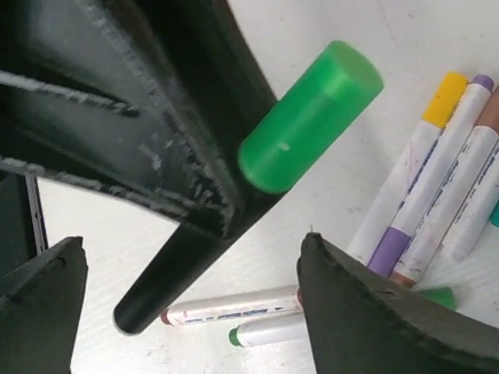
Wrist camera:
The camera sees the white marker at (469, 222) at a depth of 9 inches.
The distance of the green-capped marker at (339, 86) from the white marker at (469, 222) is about 7 inches.
